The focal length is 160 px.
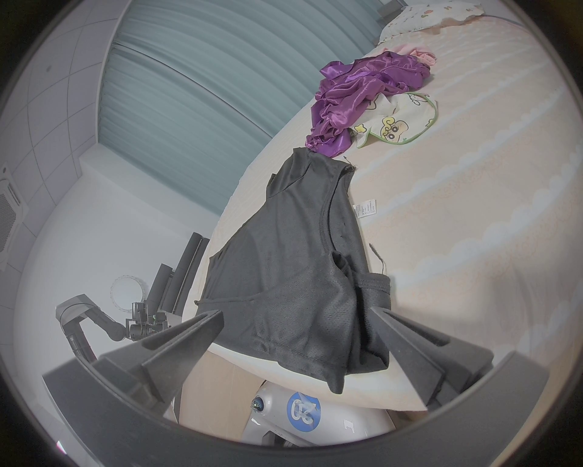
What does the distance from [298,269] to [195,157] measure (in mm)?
2175

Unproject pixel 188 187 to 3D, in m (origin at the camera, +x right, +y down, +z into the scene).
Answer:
(-1.547, -0.690, 2.046)

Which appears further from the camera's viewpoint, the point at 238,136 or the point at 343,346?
the point at 238,136

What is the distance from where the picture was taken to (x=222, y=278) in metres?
0.417

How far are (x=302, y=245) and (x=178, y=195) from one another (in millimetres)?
2682

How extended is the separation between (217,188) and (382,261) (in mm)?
2376

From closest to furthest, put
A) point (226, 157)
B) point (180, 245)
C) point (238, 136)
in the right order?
1. point (238, 136)
2. point (226, 157)
3. point (180, 245)

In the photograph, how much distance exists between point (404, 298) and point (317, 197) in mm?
189

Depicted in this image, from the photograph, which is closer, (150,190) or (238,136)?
(238,136)

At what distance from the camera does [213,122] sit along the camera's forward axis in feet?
4.455

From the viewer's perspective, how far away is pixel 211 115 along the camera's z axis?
129.0 cm

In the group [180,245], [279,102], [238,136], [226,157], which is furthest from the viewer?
[180,245]

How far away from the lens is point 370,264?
5.36 inches

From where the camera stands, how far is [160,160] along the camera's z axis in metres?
1.656

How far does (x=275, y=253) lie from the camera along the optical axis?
0.258 metres

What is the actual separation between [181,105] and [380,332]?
2155 mm

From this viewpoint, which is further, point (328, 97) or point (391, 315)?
point (328, 97)

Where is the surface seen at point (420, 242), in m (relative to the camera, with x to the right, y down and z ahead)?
(0.107, 0.007, 0.108)

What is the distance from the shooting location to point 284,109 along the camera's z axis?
1.244 metres

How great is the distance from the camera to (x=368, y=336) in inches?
3.82

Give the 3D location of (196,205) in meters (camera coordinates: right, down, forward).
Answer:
(-1.531, -0.455, 2.288)

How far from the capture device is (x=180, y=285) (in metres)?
1.750

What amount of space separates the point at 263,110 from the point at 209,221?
184.8cm
